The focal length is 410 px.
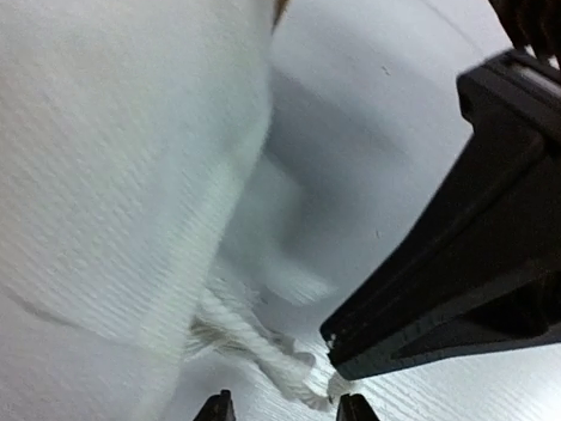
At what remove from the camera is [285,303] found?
0.143 metres

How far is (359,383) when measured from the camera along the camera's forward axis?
0.142 meters

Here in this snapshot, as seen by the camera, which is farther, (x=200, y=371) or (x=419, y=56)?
(x=419, y=56)

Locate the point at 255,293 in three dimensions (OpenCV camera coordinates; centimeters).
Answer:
(-0.9, 2.9, 14.0)

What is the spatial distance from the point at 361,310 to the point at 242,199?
6.5cm

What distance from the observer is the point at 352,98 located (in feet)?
0.574

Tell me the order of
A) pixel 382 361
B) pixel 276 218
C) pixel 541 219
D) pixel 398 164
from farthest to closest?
pixel 398 164 → pixel 276 218 → pixel 382 361 → pixel 541 219

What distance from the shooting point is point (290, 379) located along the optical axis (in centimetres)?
13.5

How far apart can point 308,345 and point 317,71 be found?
0.115 meters

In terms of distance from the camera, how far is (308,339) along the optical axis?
0.464 feet

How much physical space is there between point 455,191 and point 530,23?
0.047 meters

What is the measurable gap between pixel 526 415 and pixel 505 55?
0.560ft

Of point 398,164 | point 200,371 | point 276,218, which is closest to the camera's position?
point 200,371

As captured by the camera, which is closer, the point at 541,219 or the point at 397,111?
the point at 541,219

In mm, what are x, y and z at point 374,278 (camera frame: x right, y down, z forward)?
(24, 17, 102)

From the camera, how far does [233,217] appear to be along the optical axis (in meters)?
0.145

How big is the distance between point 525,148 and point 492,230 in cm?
2.3

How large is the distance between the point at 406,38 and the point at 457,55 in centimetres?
3.6

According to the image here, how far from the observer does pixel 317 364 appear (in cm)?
13.9

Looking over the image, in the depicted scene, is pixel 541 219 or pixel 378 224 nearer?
pixel 541 219

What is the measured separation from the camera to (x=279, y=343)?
137mm

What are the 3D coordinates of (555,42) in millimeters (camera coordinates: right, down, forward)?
(51, -31, 60)

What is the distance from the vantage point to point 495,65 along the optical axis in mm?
113
